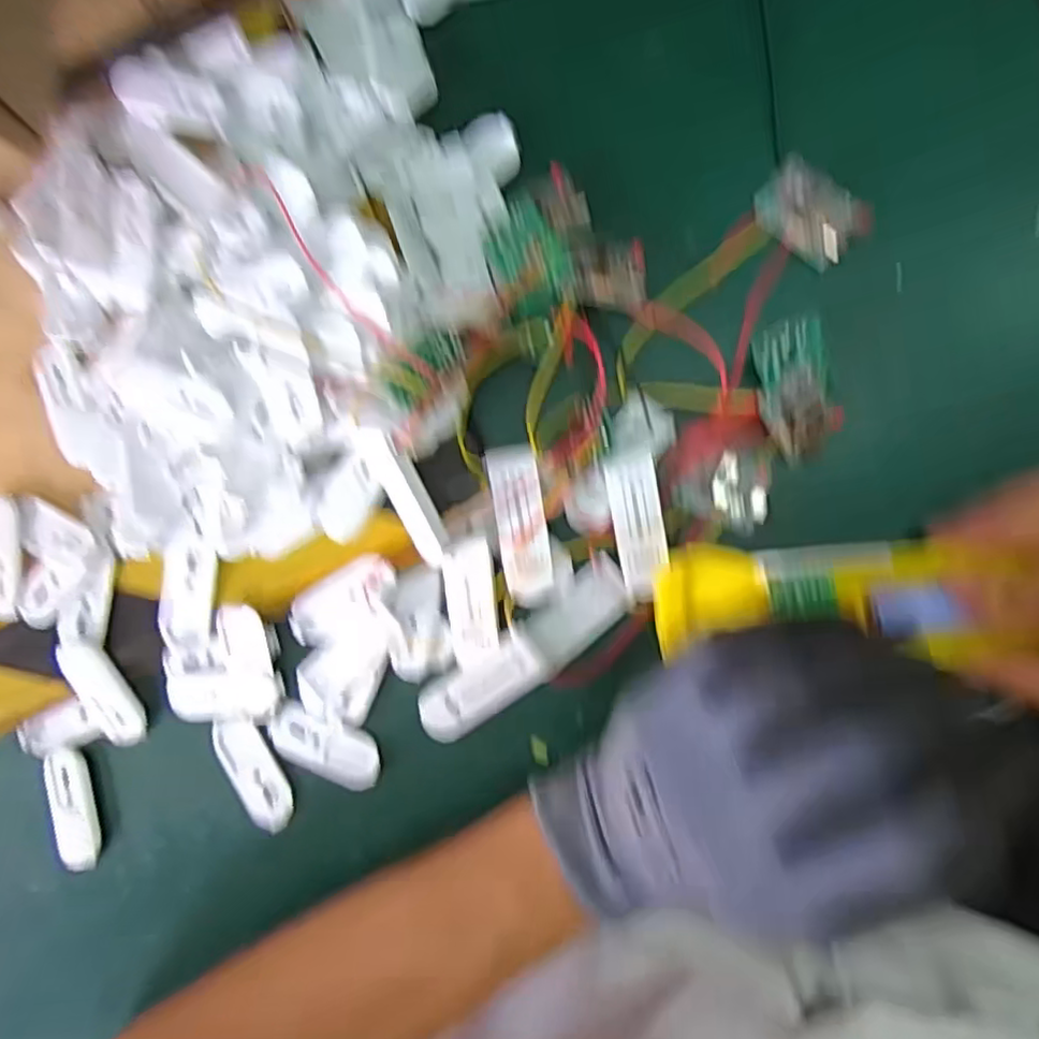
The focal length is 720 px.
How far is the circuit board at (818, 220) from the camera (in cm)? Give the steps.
Edge pixels: (763, 184), (847, 247)
Physical size ≈ 4.3 cm
Apparent size = √((847 - 763)² + (247 - 184)²) = 105 px
Depth = focal length × physical size / apparent size = 720 × 4.3 / 105 = 29.5 cm
